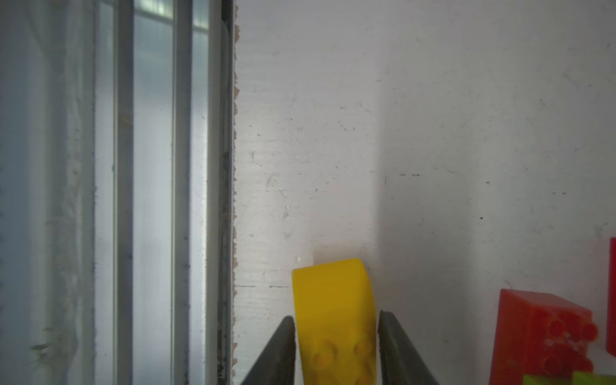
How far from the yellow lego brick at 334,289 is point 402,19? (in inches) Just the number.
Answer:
5.3
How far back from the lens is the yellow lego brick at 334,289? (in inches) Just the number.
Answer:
3.5
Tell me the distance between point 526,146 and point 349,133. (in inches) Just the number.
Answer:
3.9
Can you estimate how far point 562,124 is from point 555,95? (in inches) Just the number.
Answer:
0.6
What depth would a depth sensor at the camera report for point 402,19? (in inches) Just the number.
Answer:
4.6
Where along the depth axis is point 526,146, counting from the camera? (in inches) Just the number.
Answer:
4.8
